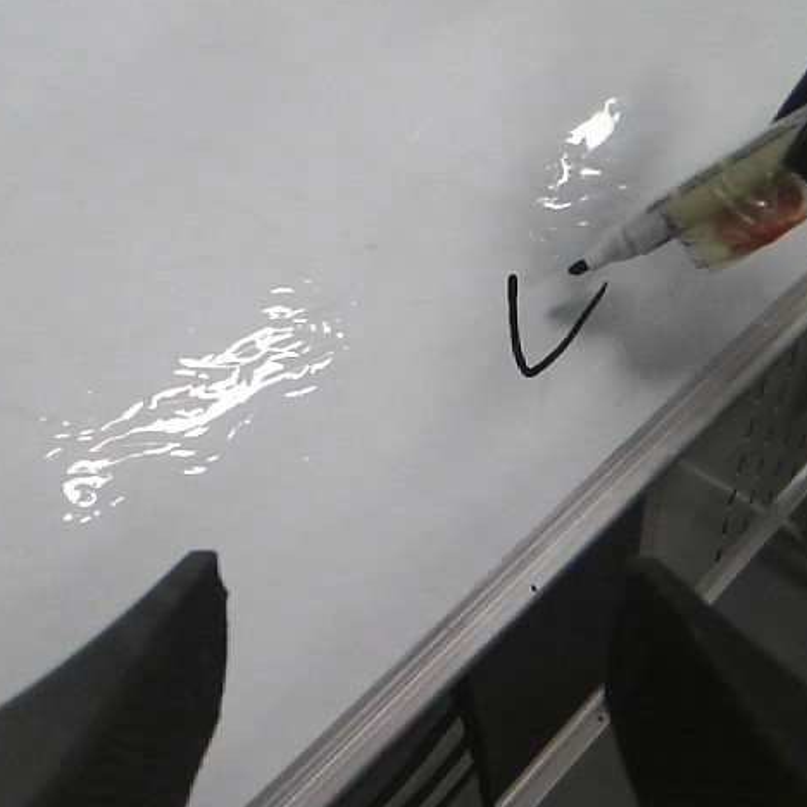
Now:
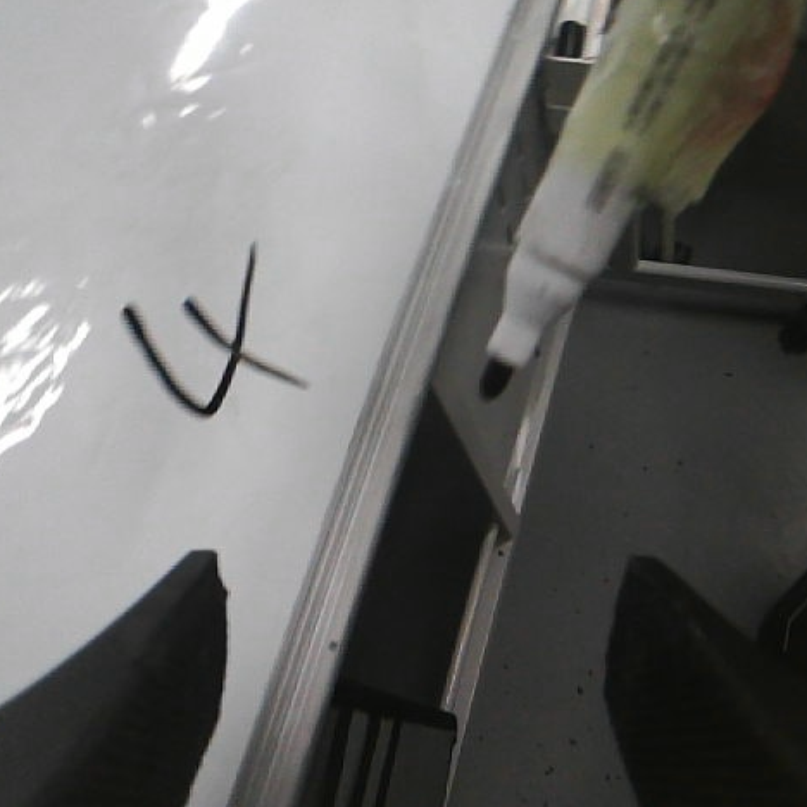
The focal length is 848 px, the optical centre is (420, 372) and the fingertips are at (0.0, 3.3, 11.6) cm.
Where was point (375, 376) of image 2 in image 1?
[646, 423]
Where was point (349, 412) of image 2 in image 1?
[616, 436]
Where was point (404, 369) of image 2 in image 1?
[669, 431]
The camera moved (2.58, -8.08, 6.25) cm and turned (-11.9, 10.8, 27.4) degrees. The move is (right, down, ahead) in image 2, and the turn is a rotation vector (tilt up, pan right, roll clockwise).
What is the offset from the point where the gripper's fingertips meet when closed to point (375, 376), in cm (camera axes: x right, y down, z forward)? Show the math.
Same point in image 1: (646, 423)
Lens distortion: small
Corrected for the turn = (646, 423) rotated by (11.9, -10.8, -27.4) degrees = (446, 181)
Parallax in y = 181 − 376 = -195 px
Pixels from centre = 181 − 372 = -191 px
Depth = (focal length × move down − pixels from centre × move ahead) / parallax = (848 × (-8.08) − (-191) × 6.25) / (-195) = (-6851.84 − (-1193.75)) / (-195) = -5658.09 / (-195) = 29.0 cm
Right of the camera = (x − centre x) × depth / focal length = (375 − 420) × 29.0 / 848 = -1.5 cm
Down from the camera = (y − centre y) × depth / focal length = (376 − 372) × 29.0 / 848 = 0.1 cm
From the fingertips = (right, down, depth) − fingertips = (-1.5, 0.1, 29.0) − (0.0, 3.3, 11.6) = (-1.5, -3.2, 17.4) cm
Between the fingers? no
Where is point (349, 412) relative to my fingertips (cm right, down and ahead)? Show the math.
Same point in image 1: (616, 436)
Lens distortion: small
Corrected for the turn = (616, 436) rotated by (11.9, -10.8, -27.4) degrees = (426, 206)
Parallax in y = 206 − 412 = -206 px
Pixels from centre = 206 − 372 = -166 px
Depth = (focal length × move down − pixels from centre × move ahead) / parallax = (848 × (-8.08) − (-166) × 6.25) / (-206) = (-6851.84 − (-1037.5)) / (-206) = -5814.34 / (-206) = 28.2 cm
Right of the camera = (x − centre x) × depth / focal length = (349 − 420) × 28.2 / 848 = -2.4 cm
Down from the camera = (y − centre y) × depth / focal length = (412 − 372) × 28.2 / 848 = 1.3 cm
From the fingertips = (right, down, depth) − fingertips = (-2.4, 1.3, 28.2) − (0.0, 3.3, 11.6) = (-2.4, -2.0, 16.6) cm
Between the fingers? no
